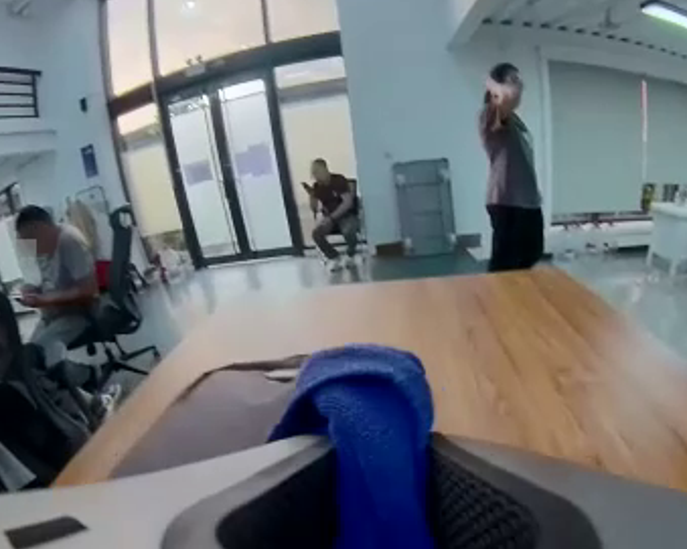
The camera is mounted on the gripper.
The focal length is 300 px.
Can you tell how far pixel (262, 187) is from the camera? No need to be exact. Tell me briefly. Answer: Looking through the camera, pixel (262, 187) is about 4.16m away.
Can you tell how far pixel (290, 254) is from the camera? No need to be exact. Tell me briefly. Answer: Looking through the camera, pixel (290, 254) is about 4.43m away.
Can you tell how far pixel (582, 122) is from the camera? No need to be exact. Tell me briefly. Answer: Looking through the camera, pixel (582, 122) is about 3.00m away.
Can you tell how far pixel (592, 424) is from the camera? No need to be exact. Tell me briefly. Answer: Looking through the camera, pixel (592, 424) is about 0.29m away.
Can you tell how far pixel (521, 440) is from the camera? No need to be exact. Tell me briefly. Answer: Looking through the camera, pixel (521, 440) is about 0.31m away.
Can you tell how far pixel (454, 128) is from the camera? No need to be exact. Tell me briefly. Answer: Looking through the camera, pixel (454, 128) is about 3.24m away.
